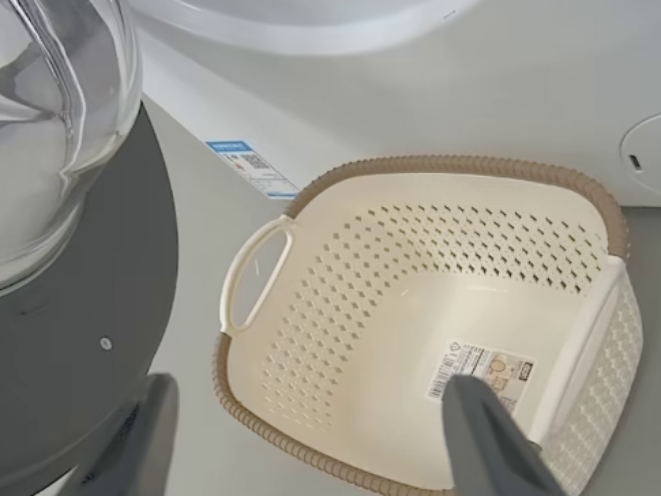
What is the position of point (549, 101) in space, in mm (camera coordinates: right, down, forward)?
(142, -93, 460)

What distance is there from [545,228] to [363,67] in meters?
0.175

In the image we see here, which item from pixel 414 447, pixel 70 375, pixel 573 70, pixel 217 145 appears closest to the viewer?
pixel 70 375

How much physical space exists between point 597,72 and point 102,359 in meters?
0.331

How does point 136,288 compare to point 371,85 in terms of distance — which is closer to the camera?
point 136,288

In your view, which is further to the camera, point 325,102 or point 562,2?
point 325,102

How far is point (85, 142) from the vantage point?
305 mm

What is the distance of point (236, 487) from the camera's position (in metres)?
0.651

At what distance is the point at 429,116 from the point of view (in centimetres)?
53.1

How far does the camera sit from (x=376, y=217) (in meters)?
0.599

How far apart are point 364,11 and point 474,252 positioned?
8.62 inches

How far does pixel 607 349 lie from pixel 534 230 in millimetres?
135

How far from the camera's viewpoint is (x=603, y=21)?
386mm

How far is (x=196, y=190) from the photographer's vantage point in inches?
39.12

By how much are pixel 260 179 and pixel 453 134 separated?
0.958ft

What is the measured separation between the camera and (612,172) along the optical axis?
0.503 m

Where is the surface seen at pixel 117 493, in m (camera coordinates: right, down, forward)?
(-0.026, 0.030, 0.078)

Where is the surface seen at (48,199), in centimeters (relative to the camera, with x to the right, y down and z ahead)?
(-12.9, -2.2, 30.3)

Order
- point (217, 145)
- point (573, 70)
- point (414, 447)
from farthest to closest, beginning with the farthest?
1. point (217, 145)
2. point (414, 447)
3. point (573, 70)

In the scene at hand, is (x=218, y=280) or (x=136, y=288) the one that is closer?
(x=136, y=288)

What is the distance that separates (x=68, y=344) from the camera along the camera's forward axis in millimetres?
325

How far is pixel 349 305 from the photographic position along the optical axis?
0.636 meters

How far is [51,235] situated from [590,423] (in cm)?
32.6
